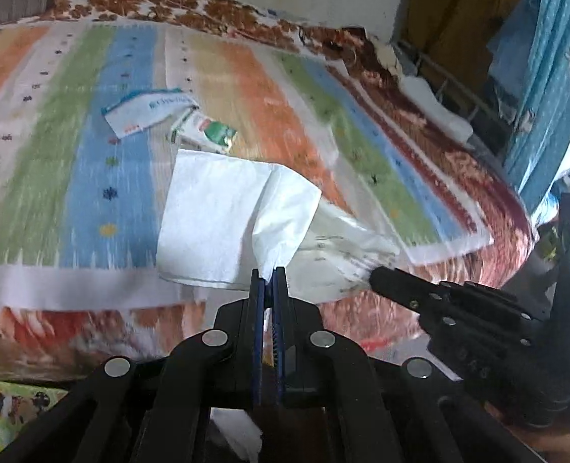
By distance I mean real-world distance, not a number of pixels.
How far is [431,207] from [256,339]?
2.055ft

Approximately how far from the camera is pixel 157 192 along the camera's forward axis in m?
0.371

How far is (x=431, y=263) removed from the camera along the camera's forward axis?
0.508 metres

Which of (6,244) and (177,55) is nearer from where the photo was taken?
(6,244)

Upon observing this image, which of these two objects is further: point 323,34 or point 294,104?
point 323,34

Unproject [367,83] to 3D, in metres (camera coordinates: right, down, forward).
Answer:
(0.321, -0.551, 1.048)

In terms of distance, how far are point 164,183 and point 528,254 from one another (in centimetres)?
96.3

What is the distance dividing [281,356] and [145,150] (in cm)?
42.1

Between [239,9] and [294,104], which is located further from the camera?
[239,9]

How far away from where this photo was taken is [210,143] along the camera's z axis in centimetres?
44.7

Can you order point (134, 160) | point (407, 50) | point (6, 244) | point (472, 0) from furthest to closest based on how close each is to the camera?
point (407, 50) > point (472, 0) > point (134, 160) > point (6, 244)

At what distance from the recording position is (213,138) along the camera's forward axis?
0.455 meters

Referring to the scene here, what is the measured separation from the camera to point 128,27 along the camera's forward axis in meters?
0.669

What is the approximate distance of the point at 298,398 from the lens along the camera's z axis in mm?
69

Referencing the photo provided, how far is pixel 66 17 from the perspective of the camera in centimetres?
61.3

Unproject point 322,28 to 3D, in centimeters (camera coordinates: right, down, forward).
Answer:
(17.3, -85.8, 111.3)

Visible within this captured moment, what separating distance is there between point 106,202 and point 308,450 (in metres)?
0.405

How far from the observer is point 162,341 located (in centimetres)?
29.4

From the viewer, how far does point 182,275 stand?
13.2 cm

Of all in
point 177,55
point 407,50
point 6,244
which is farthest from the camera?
point 407,50

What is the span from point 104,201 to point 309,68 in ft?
2.752

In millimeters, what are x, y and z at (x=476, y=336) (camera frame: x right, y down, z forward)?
(93, 52, 123)

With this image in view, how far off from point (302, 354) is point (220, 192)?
0.269 ft
